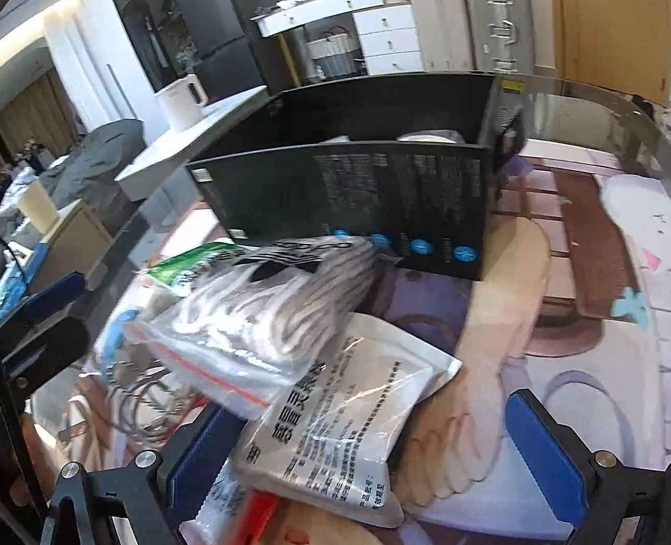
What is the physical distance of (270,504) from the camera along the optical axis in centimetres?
9.4

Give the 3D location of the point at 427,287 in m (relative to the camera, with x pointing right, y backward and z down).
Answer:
(0.047, -0.156, 0.008)

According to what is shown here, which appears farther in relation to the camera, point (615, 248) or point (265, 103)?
point (265, 103)

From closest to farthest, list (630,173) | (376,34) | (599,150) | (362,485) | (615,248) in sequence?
(362,485)
(615,248)
(630,173)
(599,150)
(376,34)

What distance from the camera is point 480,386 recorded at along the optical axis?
0.375 ft

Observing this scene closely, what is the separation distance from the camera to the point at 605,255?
0.13m

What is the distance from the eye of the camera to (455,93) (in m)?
0.18

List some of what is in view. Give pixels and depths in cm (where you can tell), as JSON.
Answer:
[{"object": "rope bag", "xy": [267, 319]}, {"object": "red-topped bag", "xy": [242, 520], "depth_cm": 8.3}, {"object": "black box", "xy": [360, 195], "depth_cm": 14.0}]

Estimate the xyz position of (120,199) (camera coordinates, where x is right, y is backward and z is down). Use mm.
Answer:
(-1178, -1406, -421)

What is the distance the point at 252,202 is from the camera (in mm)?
181

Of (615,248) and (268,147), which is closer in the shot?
(615,248)

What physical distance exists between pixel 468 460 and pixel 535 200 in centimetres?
16.6

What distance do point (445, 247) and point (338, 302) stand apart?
5.7cm

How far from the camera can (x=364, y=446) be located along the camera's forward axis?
93mm

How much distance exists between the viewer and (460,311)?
0.462 feet

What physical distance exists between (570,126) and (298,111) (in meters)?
0.29

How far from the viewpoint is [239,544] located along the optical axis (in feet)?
0.26

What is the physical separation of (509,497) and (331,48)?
2238 millimetres
